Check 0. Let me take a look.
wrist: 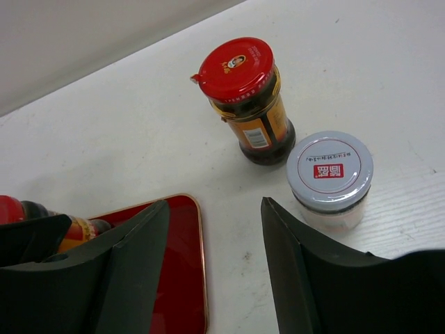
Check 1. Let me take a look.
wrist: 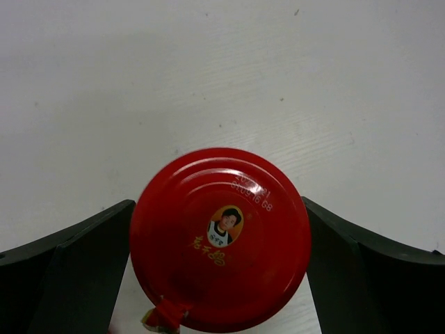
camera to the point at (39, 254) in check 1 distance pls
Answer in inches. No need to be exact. 3 inches
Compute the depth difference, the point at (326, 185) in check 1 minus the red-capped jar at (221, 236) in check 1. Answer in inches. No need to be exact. 6 inches
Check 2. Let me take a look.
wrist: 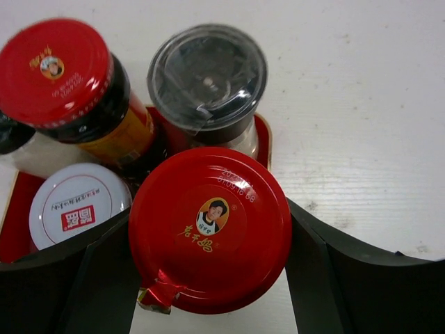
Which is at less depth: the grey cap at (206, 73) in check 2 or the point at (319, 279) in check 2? the point at (319, 279) in check 2
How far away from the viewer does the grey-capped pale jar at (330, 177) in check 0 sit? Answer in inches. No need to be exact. 8 inches
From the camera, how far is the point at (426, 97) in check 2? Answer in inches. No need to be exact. 11 inches
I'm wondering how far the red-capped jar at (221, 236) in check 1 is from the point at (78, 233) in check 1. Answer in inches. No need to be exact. 2 inches
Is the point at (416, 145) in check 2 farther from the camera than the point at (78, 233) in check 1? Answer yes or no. yes
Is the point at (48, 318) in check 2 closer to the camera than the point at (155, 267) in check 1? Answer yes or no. yes
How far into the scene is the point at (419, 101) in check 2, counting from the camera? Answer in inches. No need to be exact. 11 inches
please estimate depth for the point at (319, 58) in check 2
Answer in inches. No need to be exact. 11 inches
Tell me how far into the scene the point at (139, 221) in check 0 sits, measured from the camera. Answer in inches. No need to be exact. 4 inches
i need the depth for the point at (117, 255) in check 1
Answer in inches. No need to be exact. 5 inches
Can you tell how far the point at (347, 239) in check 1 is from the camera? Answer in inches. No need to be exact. 3 inches
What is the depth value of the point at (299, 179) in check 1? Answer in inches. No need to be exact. 9 inches
